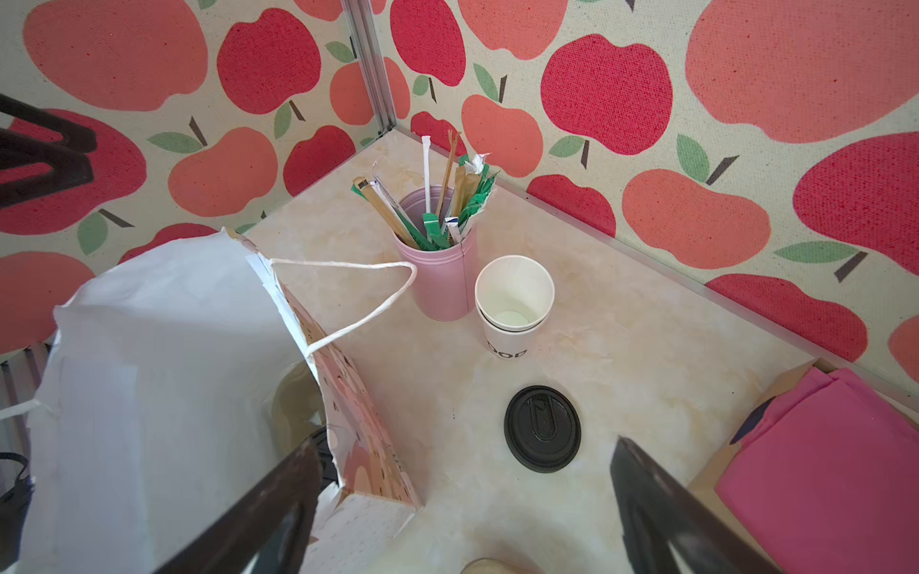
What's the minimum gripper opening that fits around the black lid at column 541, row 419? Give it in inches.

about 3.4 inches

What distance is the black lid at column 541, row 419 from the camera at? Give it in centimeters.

about 37.9 centimeters

